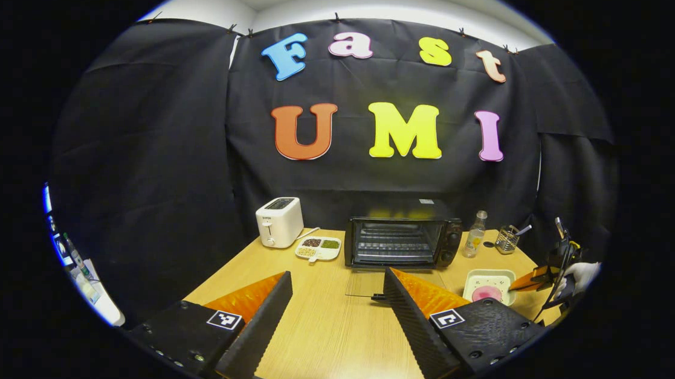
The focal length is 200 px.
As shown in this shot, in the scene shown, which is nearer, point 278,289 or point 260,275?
point 278,289

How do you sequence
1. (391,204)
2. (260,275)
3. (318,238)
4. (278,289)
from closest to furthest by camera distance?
(278,289) → (260,275) → (391,204) → (318,238)

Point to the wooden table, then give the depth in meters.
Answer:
(323, 334), 0.301 meters

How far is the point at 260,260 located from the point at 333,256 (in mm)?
258

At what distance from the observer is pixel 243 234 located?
3.134 feet

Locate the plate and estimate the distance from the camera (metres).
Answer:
(489, 279), 0.370 metres

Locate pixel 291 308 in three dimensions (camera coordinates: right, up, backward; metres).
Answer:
(-0.115, -0.332, -0.383)

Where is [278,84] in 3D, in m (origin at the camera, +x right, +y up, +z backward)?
(-0.301, 0.611, -0.822)

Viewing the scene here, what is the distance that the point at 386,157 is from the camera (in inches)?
33.38

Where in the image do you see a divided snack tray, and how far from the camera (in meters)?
[317,248], 0.658 meters

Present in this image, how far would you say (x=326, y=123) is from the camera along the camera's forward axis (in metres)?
0.845

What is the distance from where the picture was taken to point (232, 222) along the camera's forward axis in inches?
34.73

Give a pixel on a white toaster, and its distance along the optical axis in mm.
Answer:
(279, 221), 635 mm

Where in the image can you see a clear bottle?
[472,234]

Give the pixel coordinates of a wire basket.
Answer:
(506, 239)

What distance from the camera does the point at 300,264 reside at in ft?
1.905

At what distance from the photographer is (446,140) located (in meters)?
0.797

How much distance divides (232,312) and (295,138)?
0.874 metres

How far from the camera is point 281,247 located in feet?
2.170

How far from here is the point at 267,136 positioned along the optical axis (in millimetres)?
855

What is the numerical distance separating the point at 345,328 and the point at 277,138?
0.886m

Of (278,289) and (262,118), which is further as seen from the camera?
(262,118)

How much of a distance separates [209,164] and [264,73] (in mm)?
601
